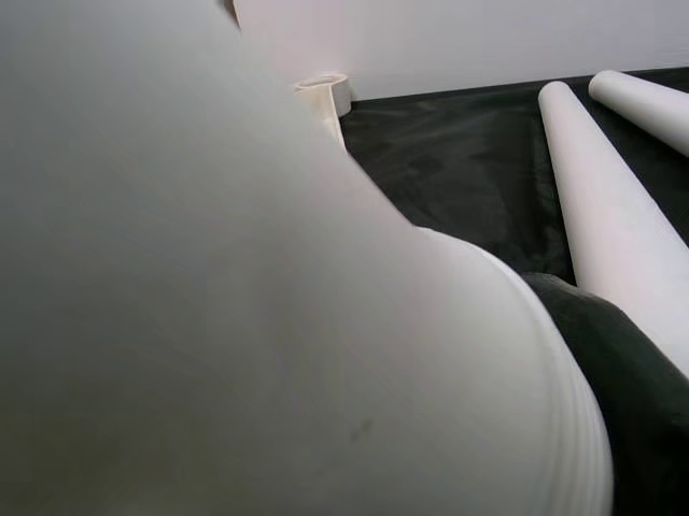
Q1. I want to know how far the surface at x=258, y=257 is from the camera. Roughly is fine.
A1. 4 centimetres

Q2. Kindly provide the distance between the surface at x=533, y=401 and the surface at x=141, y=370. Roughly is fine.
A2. 5 centimetres

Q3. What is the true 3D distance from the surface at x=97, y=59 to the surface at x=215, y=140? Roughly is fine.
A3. 1 centimetre

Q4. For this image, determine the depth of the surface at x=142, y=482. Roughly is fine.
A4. 5 centimetres

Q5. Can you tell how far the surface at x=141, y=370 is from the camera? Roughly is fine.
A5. 4 centimetres

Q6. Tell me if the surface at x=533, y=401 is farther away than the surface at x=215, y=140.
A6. yep

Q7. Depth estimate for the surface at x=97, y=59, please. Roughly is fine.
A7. 4 centimetres

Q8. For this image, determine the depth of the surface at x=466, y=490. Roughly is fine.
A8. 5 centimetres

